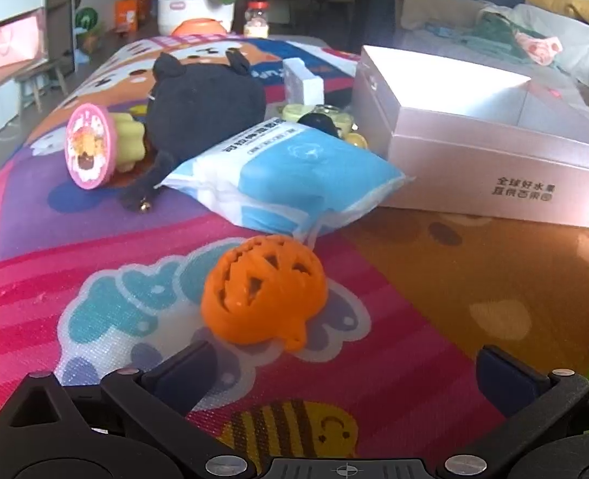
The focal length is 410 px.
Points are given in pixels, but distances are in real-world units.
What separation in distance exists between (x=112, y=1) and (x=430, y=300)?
13.521 feet

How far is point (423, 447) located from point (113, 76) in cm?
48.7

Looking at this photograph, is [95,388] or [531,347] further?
[531,347]

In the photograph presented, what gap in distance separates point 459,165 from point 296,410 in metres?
0.177

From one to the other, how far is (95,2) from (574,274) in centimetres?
363.7

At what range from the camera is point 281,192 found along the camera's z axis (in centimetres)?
19.9

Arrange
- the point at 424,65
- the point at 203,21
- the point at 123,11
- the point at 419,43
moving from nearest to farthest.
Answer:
the point at 424,65 → the point at 203,21 → the point at 419,43 → the point at 123,11

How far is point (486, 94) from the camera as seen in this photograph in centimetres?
38.0

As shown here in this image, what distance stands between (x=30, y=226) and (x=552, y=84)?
1438 mm

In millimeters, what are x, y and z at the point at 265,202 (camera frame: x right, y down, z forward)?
(-15, -19, 206)

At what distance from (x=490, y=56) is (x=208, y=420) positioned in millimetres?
1560

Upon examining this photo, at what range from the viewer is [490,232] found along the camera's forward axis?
0.792ft

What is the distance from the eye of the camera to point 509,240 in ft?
0.774

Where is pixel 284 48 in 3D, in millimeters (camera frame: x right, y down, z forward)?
(-20, -274, 540)

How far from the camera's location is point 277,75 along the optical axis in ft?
1.468

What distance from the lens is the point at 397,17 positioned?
1.837 meters

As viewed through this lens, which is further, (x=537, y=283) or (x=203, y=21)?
(x=203, y=21)

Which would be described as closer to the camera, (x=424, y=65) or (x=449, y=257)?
(x=449, y=257)

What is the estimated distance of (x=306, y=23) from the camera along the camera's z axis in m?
3.779

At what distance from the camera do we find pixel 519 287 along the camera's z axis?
20.1cm

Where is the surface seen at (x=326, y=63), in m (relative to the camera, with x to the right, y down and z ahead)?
(0.039, -0.237, 0.509)

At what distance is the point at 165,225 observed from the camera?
0.224 meters

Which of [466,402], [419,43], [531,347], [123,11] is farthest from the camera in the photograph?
[123,11]
